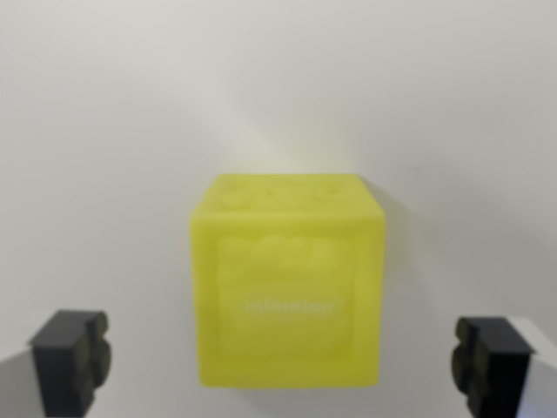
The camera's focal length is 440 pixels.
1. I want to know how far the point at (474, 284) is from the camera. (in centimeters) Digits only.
18.3
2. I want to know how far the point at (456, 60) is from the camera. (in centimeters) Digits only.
15.8
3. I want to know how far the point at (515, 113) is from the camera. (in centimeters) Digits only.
16.4
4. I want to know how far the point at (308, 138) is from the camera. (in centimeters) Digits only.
16.5
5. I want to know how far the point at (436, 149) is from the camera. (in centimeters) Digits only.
16.7
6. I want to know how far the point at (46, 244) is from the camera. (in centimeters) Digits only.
17.5
